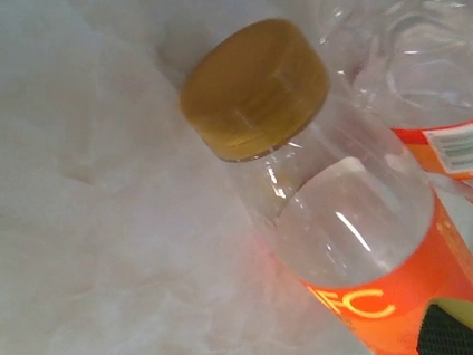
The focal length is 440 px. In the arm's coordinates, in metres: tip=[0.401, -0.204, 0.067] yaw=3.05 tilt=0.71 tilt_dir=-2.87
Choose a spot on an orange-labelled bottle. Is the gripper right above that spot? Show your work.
Orange-labelled bottle: at (350, 242)
Where the gripper would land: (95, 240)
Offset right in the picture: about 0.060 m
Offset up in the picture: about 0.000 m
Picture right, in the arm's axes = (cos(yaw), sin(yaw)) = (cos(3.05), sin(3.05)) = (-0.996, 0.091)
Picture up, in the arm's axes = (-sin(yaw), cos(yaw)) = (-0.091, -0.996)
Move = offset right * picture right + offset up * picture up = 0.060 * (-0.996, 0.091) + 0.000 * (-0.091, -0.996) = (-0.060, 0.005) m
Goal = tip + move = (0.401, -0.204) + (-0.060, 0.005) = (0.341, -0.199) m
Length of the move = sqrt((-0.060)^2 + 0.005^2) = 0.060 m
Lined up (within 0.02 m)? 0.060 >= 0.02, so no
